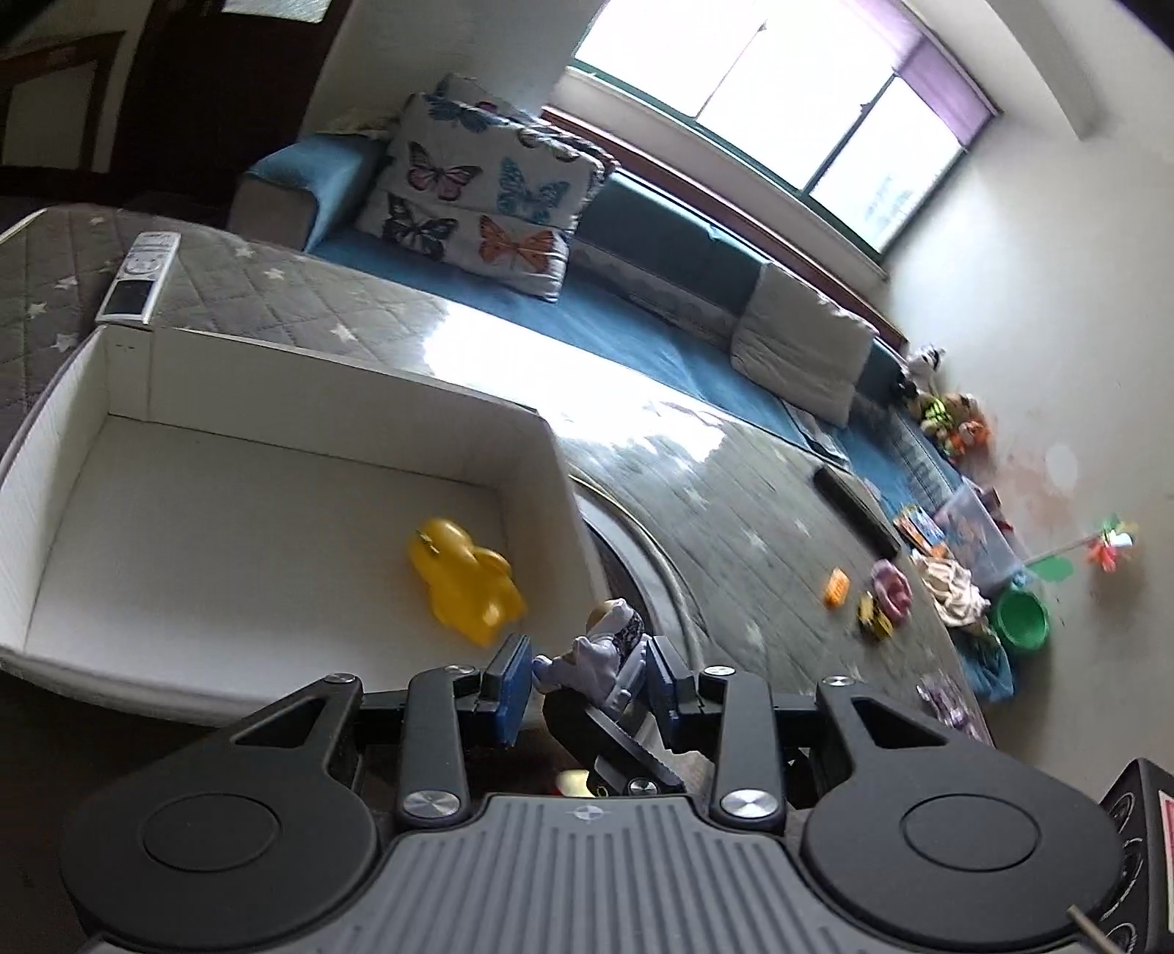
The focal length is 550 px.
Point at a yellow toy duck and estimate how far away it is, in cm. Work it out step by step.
Position in the image: (467, 580)
Edges: (408, 546), (516, 622)
Apparent size = √((516 − 408)² + (622 − 546)²) = 132 px
Real size ≈ 6.7 cm
Distance = focal length × real size ÷ apparent size = 550 × 6.7 ÷ 132 = 27.9 cm
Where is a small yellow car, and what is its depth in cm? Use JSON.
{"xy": [875, 621], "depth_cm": 49.1}
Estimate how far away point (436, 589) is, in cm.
26.3
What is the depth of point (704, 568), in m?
0.43
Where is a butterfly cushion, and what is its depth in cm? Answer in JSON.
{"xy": [478, 199], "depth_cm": 129.0}
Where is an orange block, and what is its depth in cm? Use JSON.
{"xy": [837, 588], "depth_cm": 50.2}
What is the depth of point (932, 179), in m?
2.18
